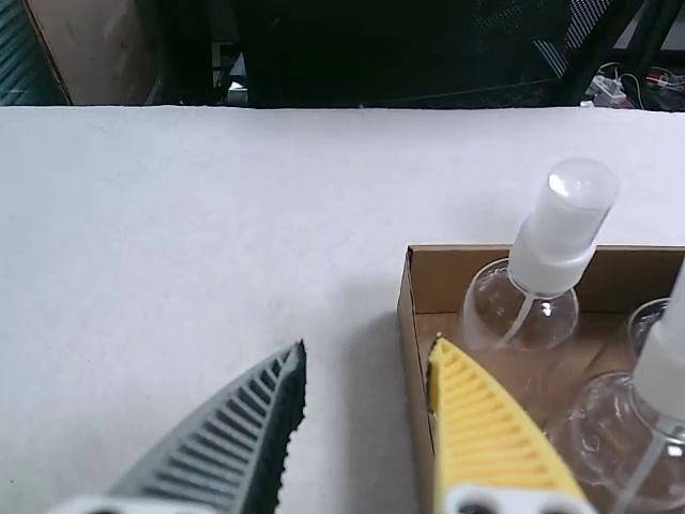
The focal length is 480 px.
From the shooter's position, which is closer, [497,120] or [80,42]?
[497,120]

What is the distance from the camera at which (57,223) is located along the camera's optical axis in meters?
0.341

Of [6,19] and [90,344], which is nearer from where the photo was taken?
[90,344]

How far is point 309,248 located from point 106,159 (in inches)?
7.78

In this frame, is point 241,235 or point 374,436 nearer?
point 374,436

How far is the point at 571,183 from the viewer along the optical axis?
13.8 cm

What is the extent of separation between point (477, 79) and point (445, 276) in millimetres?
468

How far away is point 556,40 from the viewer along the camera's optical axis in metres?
0.612

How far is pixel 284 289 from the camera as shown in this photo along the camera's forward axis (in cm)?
30.0

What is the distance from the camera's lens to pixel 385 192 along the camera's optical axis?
0.368 m

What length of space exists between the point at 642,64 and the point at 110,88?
1.956 m

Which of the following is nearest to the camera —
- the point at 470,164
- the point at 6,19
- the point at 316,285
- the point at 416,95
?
the point at 316,285

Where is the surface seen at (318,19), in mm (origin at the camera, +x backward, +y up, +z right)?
(-568, 280, -30)

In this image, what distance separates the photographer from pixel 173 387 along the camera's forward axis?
0.254 meters

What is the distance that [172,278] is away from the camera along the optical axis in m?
0.305

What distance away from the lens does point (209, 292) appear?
0.979 ft

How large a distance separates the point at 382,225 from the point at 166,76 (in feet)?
4.834

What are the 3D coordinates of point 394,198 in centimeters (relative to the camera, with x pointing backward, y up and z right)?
(-36.3, 4.5, 3.8)

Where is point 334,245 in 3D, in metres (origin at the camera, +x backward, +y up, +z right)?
(-0.328, 0.009, -0.006)

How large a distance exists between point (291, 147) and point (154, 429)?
0.251 meters

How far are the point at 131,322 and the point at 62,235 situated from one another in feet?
0.331

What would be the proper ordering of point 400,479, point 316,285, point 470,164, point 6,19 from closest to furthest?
point 400,479 < point 316,285 < point 470,164 < point 6,19

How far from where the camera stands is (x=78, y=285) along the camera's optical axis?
0.988 feet
